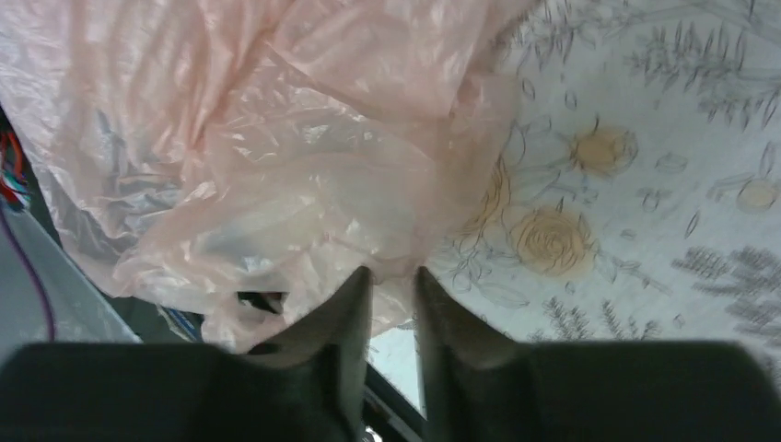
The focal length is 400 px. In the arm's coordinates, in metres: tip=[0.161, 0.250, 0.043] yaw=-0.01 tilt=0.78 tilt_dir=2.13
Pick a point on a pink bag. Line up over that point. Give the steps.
Pink bag: at (264, 137)
Spot straight below the gripper: (403, 267)
Gap right in the picture ≈ -0.060 m
Gap up in the picture ≈ 0.050 m
Picture right, in the arm's axes = (cos(yaw), sin(yaw)) = (cos(-0.01), sin(-0.01)) = (1.000, -0.010)
Picture up, in the arm's axes = (-sin(yaw), cos(yaw)) = (0.010, 1.000)
Move = gap right × picture right + gap up × picture up = -0.060 × (1.000, -0.010) + 0.050 × (0.010, 1.000) = (-0.059, 0.051) m
Target = tip + move = (0.161, 0.250) + (-0.059, 0.051) = (0.102, 0.301) m
Length of the move = √((-0.059)² + 0.051²) = 0.078 m
Lined up to begin with (within 0.02 m)? 0.078 ≥ 0.02, so no
